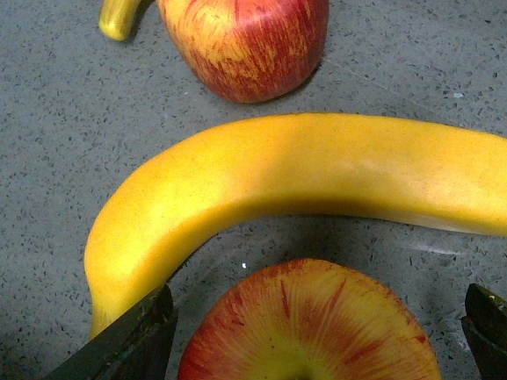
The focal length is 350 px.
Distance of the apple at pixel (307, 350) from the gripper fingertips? Roughly 1.1 in.
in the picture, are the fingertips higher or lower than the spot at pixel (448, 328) Higher.
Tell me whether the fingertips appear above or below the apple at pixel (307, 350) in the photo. Above.
